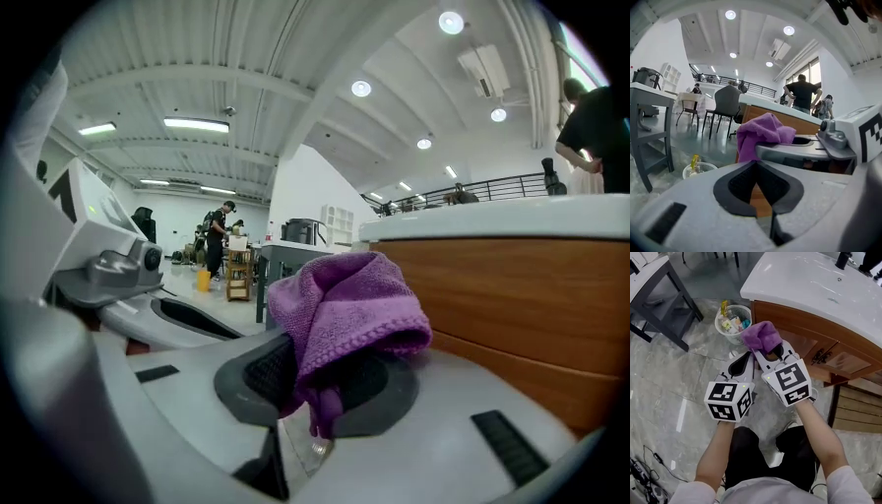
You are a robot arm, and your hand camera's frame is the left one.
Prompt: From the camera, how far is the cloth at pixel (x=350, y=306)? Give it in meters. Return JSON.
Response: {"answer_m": 0.079}

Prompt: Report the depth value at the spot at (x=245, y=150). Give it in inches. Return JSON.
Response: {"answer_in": 110.9}

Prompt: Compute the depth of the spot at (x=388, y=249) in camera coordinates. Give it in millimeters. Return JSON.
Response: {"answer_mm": 145}

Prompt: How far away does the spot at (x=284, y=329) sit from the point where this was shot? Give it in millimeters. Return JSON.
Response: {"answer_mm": 89}

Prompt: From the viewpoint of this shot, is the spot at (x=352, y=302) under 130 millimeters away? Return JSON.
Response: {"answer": true}

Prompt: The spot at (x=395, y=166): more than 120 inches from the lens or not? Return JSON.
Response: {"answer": true}

